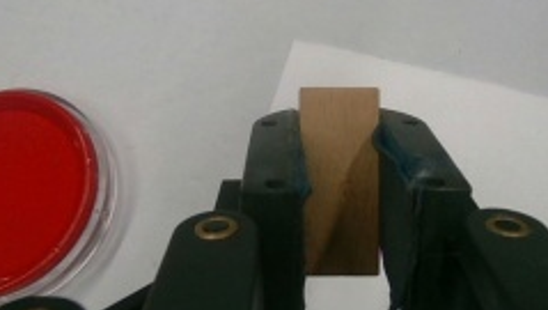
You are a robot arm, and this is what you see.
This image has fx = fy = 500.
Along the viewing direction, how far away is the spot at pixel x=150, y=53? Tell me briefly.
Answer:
The spot at pixel x=150, y=53 is at a depth of 208 millimetres.
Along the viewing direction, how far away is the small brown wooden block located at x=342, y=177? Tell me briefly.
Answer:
The small brown wooden block located at x=342, y=177 is at a depth of 101 millimetres.
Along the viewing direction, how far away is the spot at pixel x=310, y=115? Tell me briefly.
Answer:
The spot at pixel x=310, y=115 is at a depth of 101 millimetres.
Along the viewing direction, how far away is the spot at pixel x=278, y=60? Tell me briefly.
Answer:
The spot at pixel x=278, y=60 is at a depth of 198 millimetres.
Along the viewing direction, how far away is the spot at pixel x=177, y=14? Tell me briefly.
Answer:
The spot at pixel x=177, y=14 is at a depth of 213 millimetres.
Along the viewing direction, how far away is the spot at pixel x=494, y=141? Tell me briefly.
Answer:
The spot at pixel x=494, y=141 is at a depth of 173 millimetres.
